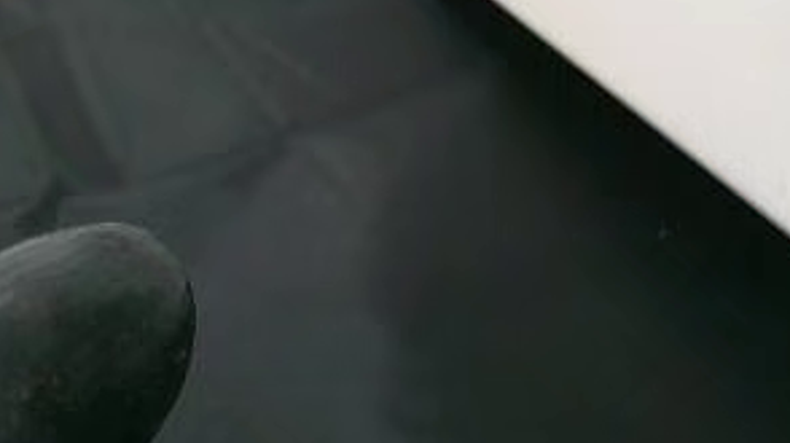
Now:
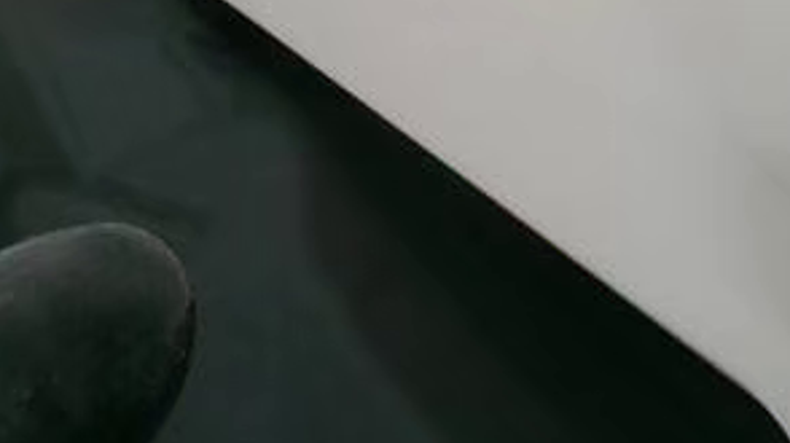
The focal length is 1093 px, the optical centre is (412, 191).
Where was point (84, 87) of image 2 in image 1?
[133, 91]
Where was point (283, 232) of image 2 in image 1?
[330, 258]
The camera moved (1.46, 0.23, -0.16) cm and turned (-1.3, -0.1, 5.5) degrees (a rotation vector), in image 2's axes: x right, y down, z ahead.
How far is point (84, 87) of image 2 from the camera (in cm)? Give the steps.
In image 1: (133, 91)
Lens distortion: small
Without the rotation = (133, 91) rotated by (1.3, 0.1, -5.5) degrees = (125, 93)
Disparity in x = 125 - 84 = 41 px
Pixels from centre = 125 - 412 = -287 px
Depth = (focal length * move right - pixels from centre * move ahead) / disparity = (1093 * 1.46 - (-287) * (-0.16)) / 41 = (1595.78 - 45.92) / 41 = 1549.86 / 41 = 37.8 cm
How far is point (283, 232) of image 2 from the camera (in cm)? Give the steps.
In image 1: (330, 258)
Lens distortion: small
Without the rotation = (330, 258) rotated by (1.3, 0.1, -5.5) degrees = (338, 241)
Disparity in x = 338 - 283 = 55 px
Pixels from centre = 338 - 412 = -74 px
Depth = (focal length * move right - pixels from centre * move ahead) / disparity = (1093 * 1.46 - (-74) * (-0.16)) / 55 = (1595.78 - 11.84) / 55 = 1583.94 / 55 = 28.8 cm
